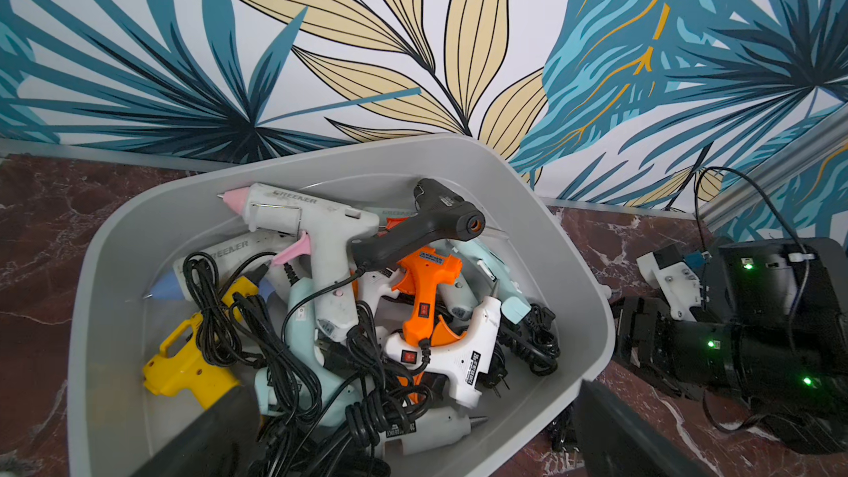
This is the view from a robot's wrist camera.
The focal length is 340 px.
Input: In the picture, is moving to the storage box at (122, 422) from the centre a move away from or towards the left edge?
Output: Towards
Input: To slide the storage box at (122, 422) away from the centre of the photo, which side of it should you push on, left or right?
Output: Right
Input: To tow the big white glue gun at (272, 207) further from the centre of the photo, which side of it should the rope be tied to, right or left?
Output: Left
